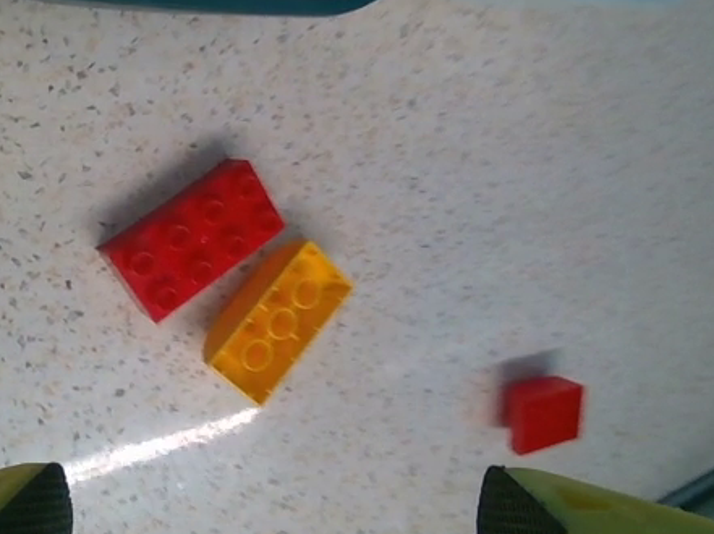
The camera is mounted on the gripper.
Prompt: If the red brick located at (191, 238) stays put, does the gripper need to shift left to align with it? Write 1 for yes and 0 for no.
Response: 1

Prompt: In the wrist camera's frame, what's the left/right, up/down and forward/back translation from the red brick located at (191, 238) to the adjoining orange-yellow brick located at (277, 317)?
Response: 32 millimetres right, 31 millimetres down, 26 millimetres forward

